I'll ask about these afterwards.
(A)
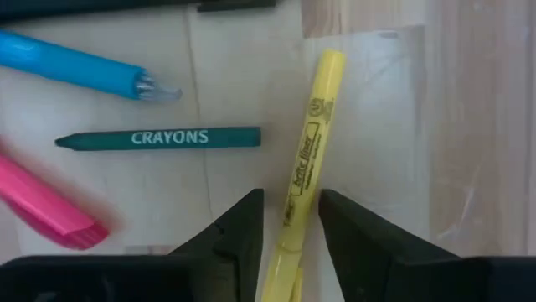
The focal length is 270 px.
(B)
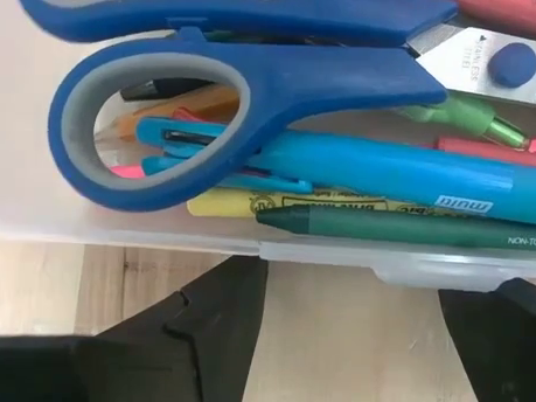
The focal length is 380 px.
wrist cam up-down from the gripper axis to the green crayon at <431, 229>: Up 1.9 cm
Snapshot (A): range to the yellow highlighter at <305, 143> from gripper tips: 2.4 cm
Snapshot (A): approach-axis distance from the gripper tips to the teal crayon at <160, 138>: 0.5 cm
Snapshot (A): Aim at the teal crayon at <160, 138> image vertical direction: Up
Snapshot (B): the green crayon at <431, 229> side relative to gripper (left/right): Right
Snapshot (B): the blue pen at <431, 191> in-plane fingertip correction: Right 1.3 cm, up 3.0 cm
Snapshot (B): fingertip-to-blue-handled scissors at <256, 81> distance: 6.0 cm
